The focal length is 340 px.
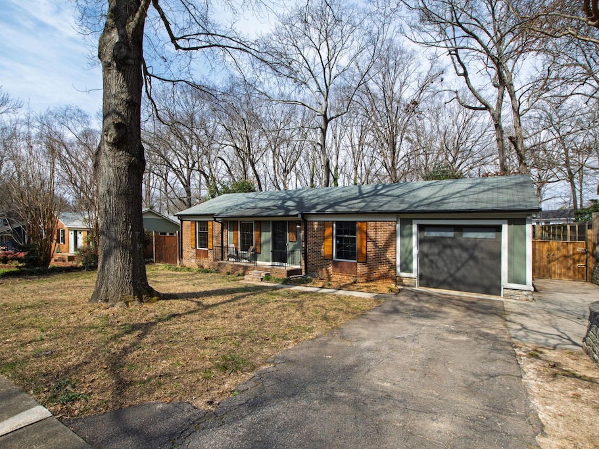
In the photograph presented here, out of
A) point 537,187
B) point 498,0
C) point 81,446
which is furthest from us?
point 537,187

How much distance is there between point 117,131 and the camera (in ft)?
23.7

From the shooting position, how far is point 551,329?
281 inches

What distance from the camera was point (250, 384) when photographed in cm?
422

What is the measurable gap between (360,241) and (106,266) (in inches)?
331

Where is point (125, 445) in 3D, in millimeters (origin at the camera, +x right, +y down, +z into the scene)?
(-1504, 1910, 2907)

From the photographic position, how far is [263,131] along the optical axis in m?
27.4

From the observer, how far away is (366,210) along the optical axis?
12.5 meters

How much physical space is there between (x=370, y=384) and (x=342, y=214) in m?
9.09

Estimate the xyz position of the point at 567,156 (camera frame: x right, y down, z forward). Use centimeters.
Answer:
(1180, -299, 1521)

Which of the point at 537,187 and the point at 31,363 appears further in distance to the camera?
the point at 537,187

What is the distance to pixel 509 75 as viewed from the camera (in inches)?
760

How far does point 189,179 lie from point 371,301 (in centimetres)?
2700

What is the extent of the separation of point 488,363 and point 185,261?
16.4m

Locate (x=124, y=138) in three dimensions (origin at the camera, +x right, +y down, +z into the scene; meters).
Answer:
(-3.83, -1.89, 7.35)

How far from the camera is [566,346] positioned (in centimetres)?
608

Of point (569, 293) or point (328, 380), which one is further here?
point (569, 293)

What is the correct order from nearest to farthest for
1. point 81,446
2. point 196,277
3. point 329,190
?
point 81,446 < point 196,277 < point 329,190

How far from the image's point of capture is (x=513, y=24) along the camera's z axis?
846cm

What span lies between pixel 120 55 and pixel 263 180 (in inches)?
1071

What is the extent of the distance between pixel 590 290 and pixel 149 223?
25520 millimetres

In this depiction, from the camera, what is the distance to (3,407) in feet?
11.2
